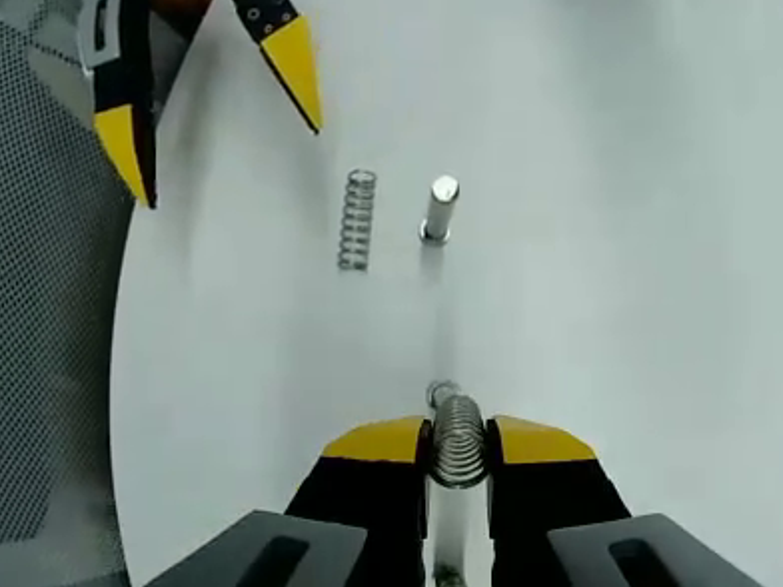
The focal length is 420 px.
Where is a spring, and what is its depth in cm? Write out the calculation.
Pixel: (358, 194)
Edges: (353, 268), (361, 170)
Size in the image = √((361 - 353)² + (268 - 170)²) = 98 px
Real size ≈ 5.4 cm
Distance = focal length · real size / size in the image = 420 · 5.4 / 98 = 23.1 cm
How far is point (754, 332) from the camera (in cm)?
22.8
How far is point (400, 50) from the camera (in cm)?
26.5
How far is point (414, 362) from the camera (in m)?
0.205
